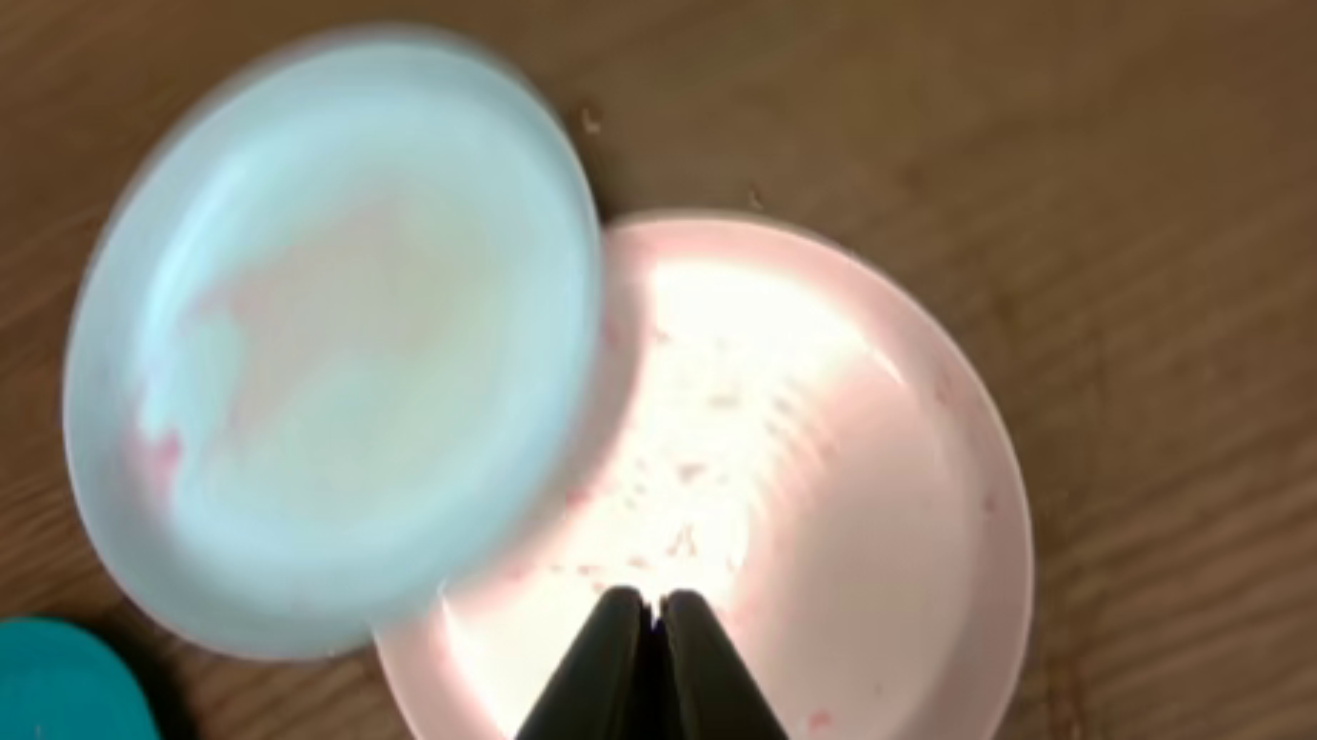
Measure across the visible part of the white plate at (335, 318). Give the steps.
Physical size ≈ 15.9 cm
Opposite edges: (102, 246), (566, 440)
Apparent size = √((566 − 102)² + (440 − 246)²) = 503 px
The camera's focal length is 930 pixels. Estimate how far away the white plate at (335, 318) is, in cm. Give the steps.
Distance = focal length × physical size / apparent size = 930 × 15.9 / 503 = 29.4 cm
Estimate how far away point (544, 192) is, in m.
0.275
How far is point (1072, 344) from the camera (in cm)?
27.7
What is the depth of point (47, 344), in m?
0.327
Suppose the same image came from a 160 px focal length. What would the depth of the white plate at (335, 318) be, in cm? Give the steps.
Distance = focal length × physical size / apparent size = 160 × 15.9 / 503 = 5.1 cm
